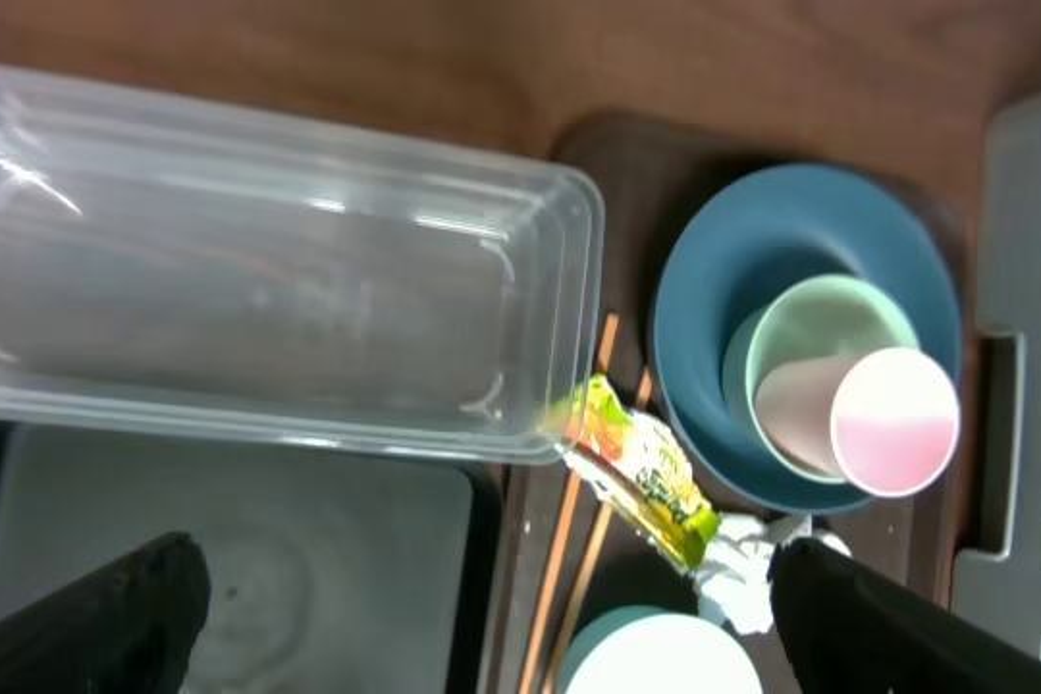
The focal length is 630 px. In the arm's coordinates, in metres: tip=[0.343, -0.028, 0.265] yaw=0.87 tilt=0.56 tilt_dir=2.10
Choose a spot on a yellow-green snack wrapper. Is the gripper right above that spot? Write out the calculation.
Yellow-green snack wrapper: pixel (627, 455)
Where the gripper would land: (398, 454)
Error right in the picture ≈ 0.140 m
Error up in the picture ≈ -0.010 m
Picture right, in the arm's axes = (cos(yaw), sin(yaw)) = (cos(0.87), sin(0.87)) = (0.645, 0.764)
Picture up, in the arm's axes = (-sin(yaw), cos(yaw)) = (-0.764, 0.645)
Move = error right × picture right + error up × picture up = 0.140 × (0.645, 0.764) + (-0.010) × (-0.764, 0.645) = (0.098, 0.101) m
New position = tip + move = (0.343, -0.028) + (0.098, 0.101) = (0.441, 0.073) m
Distance to move = √(0.098² + 0.101²) = 0.141 m
Lined up (within 0.02 m)? 0.141 ≥ 0.02, so no
